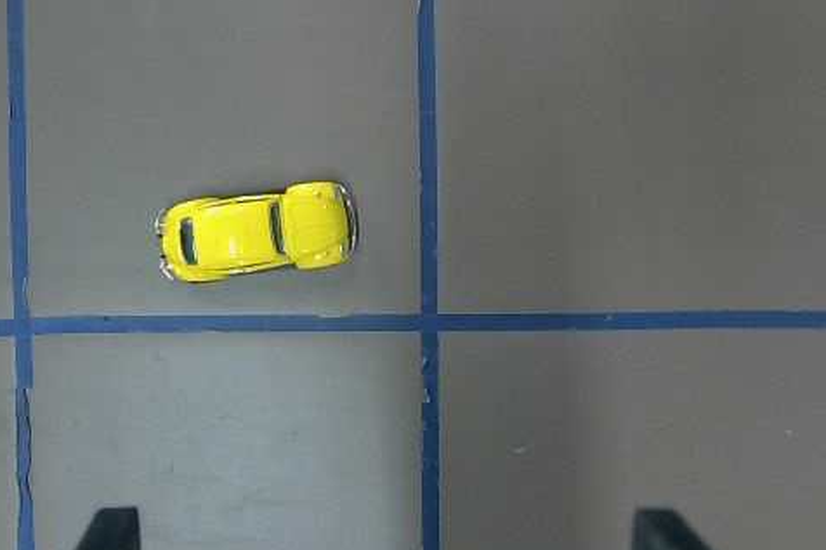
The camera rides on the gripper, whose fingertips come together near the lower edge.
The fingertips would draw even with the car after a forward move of 0.282 meters.
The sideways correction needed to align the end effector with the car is 0.020 meters left.
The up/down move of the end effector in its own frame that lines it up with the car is 0.035 meters up.
